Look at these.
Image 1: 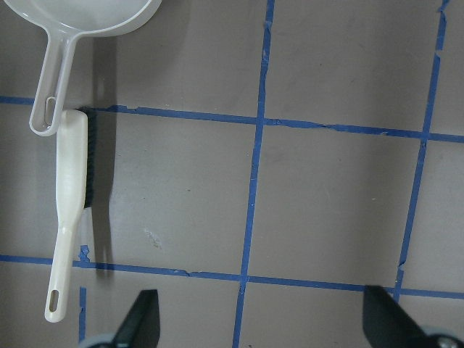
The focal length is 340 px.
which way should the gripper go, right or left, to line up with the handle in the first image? left
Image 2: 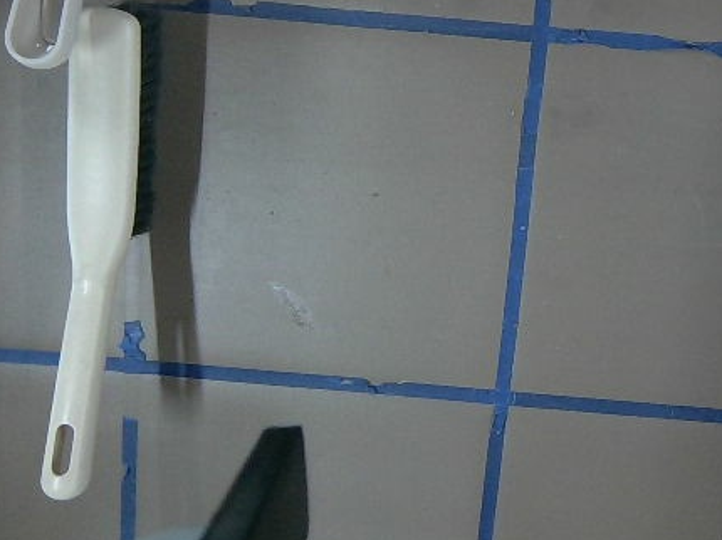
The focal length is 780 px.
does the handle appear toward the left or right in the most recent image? left
